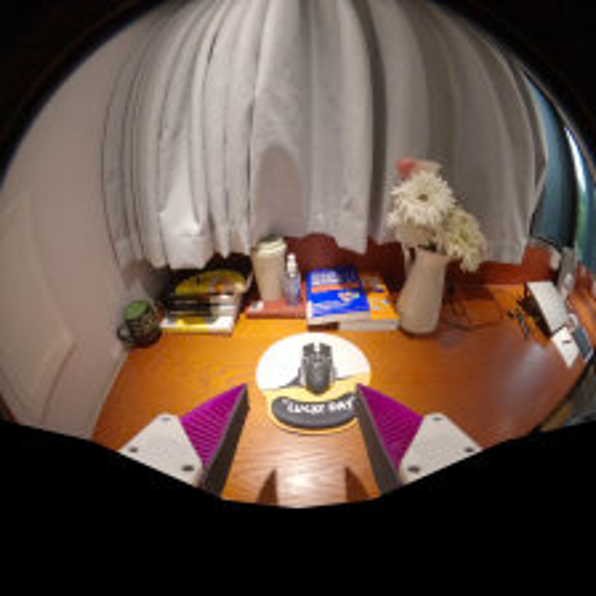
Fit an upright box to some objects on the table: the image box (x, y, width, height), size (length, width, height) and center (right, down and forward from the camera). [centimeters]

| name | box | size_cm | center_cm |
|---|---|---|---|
| mouse pad | [255, 333, 115, 101] | [23.5, 21.9, 4.1] | [3.5, 14.6, 43.0] |

